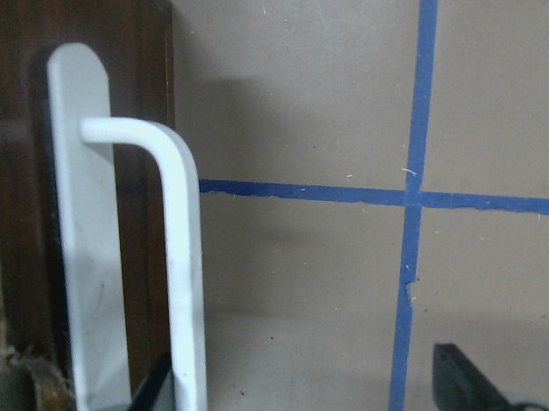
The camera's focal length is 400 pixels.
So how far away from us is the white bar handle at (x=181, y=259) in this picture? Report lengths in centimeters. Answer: It's 13.2 cm away.
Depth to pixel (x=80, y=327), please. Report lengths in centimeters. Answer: That's 14.5 cm.
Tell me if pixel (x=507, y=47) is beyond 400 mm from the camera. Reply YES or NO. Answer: NO
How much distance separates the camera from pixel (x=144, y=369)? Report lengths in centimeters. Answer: That's 21.8 cm.
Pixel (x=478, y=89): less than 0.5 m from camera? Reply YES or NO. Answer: YES
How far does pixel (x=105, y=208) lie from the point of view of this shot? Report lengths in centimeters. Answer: The camera is 15.6 cm from pixel (x=105, y=208).
